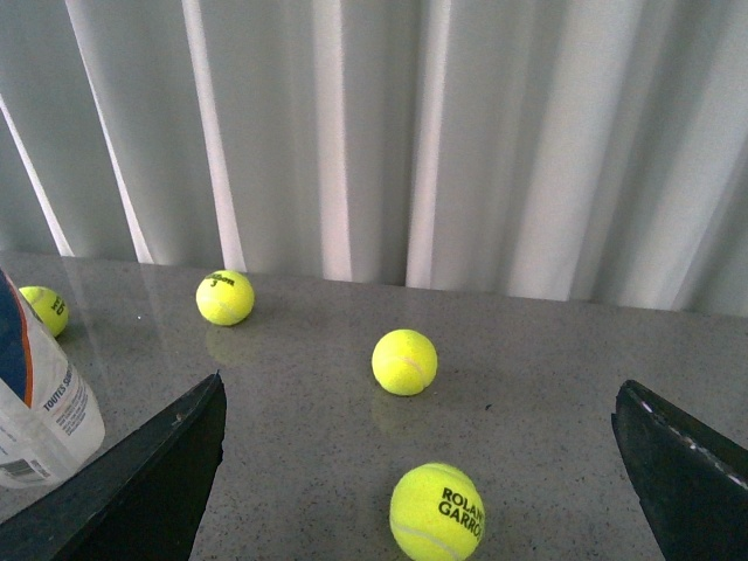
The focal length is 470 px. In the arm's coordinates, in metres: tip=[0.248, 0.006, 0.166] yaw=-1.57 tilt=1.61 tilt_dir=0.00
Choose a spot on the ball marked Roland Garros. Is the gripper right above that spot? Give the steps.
Ball marked Roland Garros: pixel (436, 511)
Where the gripper would land: below the picture
Offset right in the picture ~ 0.028 m
Offset up in the picture ~ 0.118 m
Picture right, in the arm's axes = (cos(yaw), sin(yaw)) = (cos(-1.57), sin(-1.57)) = (0.001, -1.000)
Picture up, in the arm's axes = (-sin(yaw), cos(yaw)) = (1.000, 0.001)
Move = offset right * picture right + offset up * picture up = 0.028 * (0.001, -1.000) + 0.118 * (1.000, 0.001) = (0.118, -0.028) m
Target = tip + move = (0.248, 0.006) + (0.118, -0.028) = (0.366, -0.022) m
Length of the move = sqrt(0.118**2 + (-0.028)**2) = 0.121 m
Lined up (within 0.02 m)? 0.121 >= 0.02, so no
